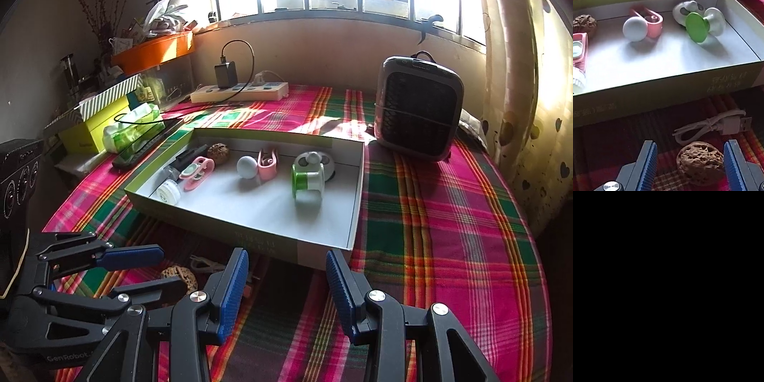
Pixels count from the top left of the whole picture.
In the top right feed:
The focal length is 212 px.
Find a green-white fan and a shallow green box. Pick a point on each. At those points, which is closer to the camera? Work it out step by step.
Green-white fan: pixel (702, 23), depth ≈ 20.5 cm
Shallow green box: pixel (635, 109), depth ≈ 14.8 cm
Comparison: 14.8 < 20.5
Closer: shallow green box
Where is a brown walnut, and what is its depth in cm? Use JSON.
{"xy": [699, 162], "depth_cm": 12.0}
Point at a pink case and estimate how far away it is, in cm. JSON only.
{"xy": [576, 49], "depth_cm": 15.9}
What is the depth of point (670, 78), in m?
0.138
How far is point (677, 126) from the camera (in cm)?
15.8
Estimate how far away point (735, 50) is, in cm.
22.7
